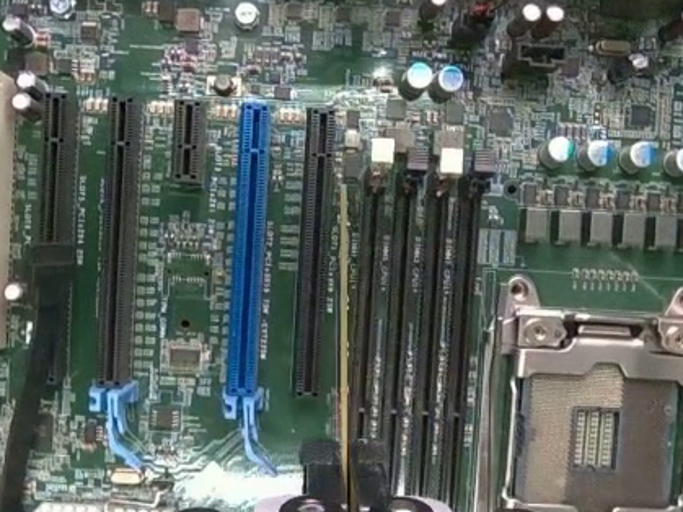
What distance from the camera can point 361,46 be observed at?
207 millimetres

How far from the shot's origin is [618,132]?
21.4cm

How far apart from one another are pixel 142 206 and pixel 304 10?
0.081m

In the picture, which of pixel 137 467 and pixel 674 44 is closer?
pixel 137 467

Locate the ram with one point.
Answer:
(346,336)

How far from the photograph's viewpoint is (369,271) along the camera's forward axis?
207 millimetres

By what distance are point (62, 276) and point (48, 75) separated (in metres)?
0.067

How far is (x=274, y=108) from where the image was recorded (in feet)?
0.674

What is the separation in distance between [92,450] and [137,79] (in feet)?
0.397

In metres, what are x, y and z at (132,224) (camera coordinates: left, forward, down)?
(0.066, 0.200, -0.010)

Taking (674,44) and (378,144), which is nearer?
(378,144)

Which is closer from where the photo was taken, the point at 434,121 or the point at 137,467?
the point at 137,467

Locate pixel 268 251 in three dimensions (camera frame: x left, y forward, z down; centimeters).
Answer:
(2.4, 20.6, -0.1)

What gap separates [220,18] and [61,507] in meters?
0.164

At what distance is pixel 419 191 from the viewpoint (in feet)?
0.679

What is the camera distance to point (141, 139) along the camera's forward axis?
0.202 meters

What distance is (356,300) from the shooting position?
20.7 centimetres

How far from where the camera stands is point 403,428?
20.8 centimetres
